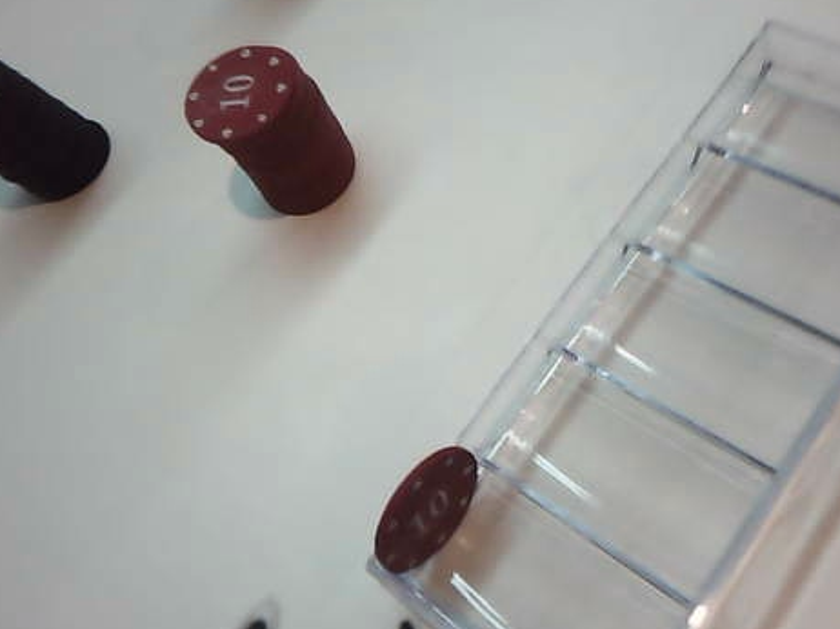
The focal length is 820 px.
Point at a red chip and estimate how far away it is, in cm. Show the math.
Location: (428, 504)
Edge pixels: (383, 567), (468, 453)
Apparent size = sqrt((468 - 383)**2 + (567 - 453)**2) = 142 px
Real size ~ 3.7 cm
Distance = focal length * real size / apparent size = 820 * 3.7 / 142 = 21.4 cm
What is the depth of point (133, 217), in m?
0.333
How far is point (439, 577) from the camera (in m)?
0.236
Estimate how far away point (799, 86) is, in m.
0.272
